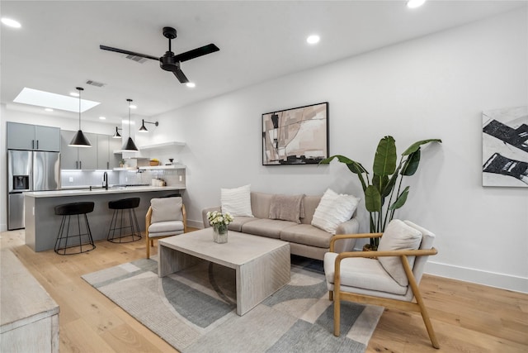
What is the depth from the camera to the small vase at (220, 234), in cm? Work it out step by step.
Opposite edges: (220, 224), (220, 243)
Physical size parallel to the image plane ≈ 22.0 cm
Size in the image = 243 - 224 = 19 px
Focal length ≈ 250 px
Depth = focal length × physical size / size in the image = 250 × 22.0 / 19 = 289.5 cm
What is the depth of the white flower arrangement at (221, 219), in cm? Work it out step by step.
Opposite edges: (207, 218), (233, 217)
Physical size parallel to the image plane ≈ 30.4 cm
Size in the image = √((233 - 207)² + (218 - 217)²) = 26 px
Depth = focal length × physical size / size in the image = 250 × 30.4 / 26 = 292.3 cm
